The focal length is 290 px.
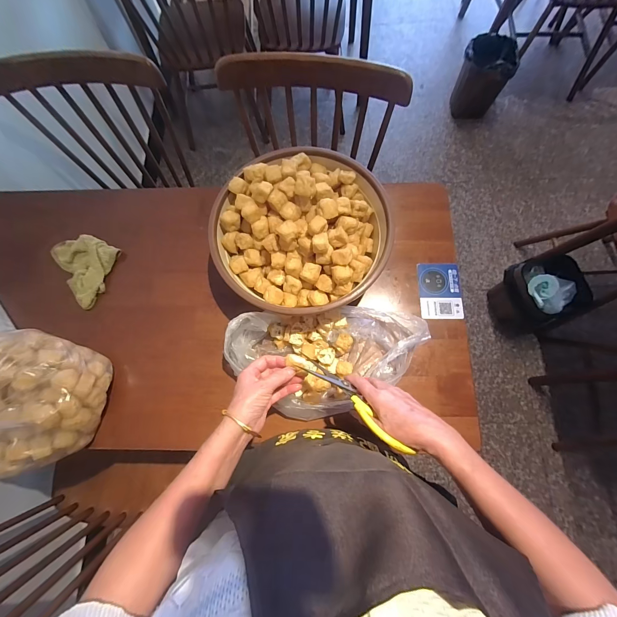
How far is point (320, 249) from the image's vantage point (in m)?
0.496

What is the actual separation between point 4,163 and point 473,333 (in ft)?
6.082

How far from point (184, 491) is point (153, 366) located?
373 mm

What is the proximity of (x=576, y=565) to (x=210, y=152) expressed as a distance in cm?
202.5

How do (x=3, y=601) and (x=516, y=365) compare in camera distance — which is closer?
(x=3, y=601)

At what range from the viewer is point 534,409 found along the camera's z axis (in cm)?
129.7

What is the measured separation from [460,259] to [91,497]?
1.745 m

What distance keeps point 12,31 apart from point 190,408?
4.504ft

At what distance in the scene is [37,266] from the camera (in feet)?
2.173

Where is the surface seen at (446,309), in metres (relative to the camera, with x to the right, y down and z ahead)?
(0.298, 0.002, 0.619)

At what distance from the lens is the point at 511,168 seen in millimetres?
1630

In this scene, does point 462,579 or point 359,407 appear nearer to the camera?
point 462,579

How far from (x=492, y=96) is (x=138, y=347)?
2.076 meters

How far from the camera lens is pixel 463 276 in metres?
1.444

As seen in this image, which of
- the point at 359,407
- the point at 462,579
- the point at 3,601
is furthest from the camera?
the point at 3,601

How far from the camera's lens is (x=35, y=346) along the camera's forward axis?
1.682 feet

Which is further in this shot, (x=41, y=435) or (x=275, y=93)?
(x=275, y=93)

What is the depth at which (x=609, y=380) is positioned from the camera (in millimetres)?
1143

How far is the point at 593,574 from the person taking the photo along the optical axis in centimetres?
27.4

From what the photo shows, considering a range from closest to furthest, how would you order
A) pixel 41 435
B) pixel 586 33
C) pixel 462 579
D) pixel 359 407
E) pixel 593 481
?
1. pixel 462 579
2. pixel 359 407
3. pixel 41 435
4. pixel 593 481
5. pixel 586 33

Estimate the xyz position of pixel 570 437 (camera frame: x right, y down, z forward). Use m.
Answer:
(1.230, 0.607, 1.347)

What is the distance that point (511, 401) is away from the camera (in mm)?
1305

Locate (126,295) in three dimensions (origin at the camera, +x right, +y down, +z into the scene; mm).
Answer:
(-419, -31, 660)
